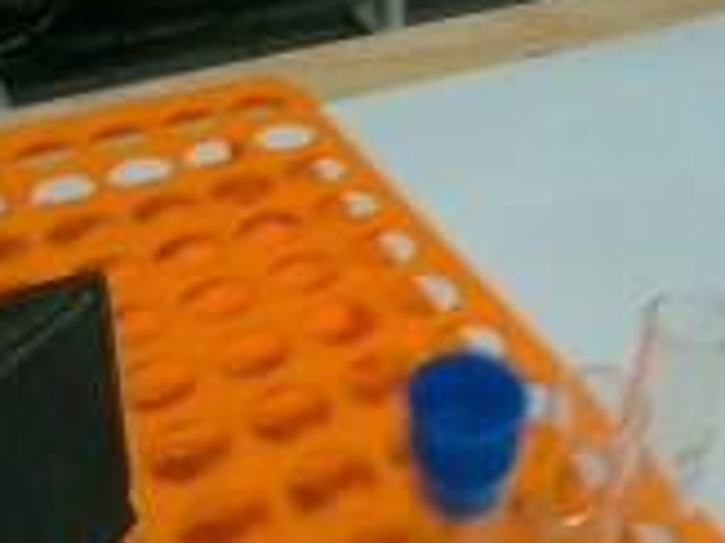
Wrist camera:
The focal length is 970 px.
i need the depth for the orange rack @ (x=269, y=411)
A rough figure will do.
About 219mm
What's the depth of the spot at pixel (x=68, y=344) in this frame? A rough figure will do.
About 82mm
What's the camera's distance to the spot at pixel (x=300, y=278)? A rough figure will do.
About 255mm
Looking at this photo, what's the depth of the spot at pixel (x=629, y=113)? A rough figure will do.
About 419mm
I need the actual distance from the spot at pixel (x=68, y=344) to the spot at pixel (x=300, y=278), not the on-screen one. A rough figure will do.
About 173mm
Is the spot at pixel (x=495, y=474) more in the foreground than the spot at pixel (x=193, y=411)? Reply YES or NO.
YES
